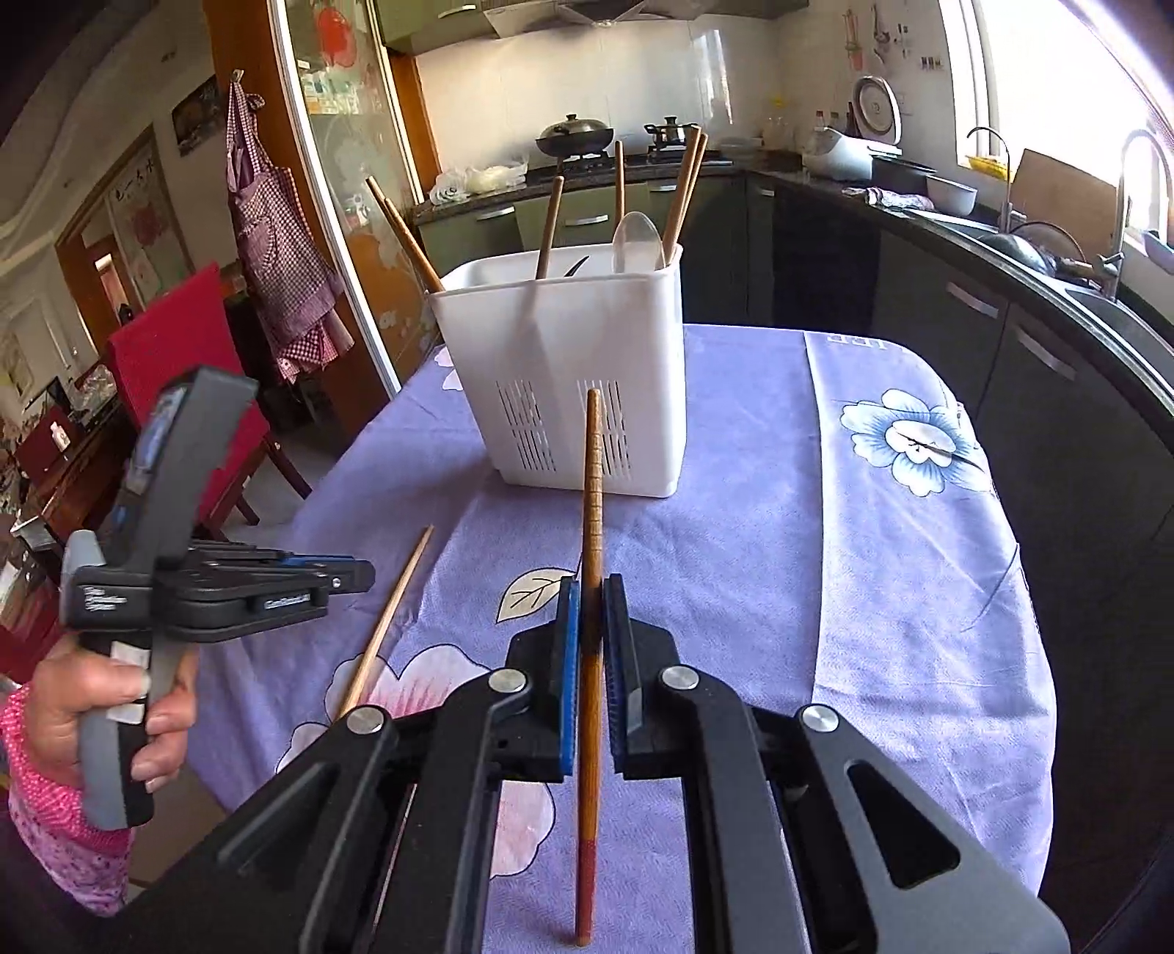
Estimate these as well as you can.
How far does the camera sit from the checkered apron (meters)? 0.993 m
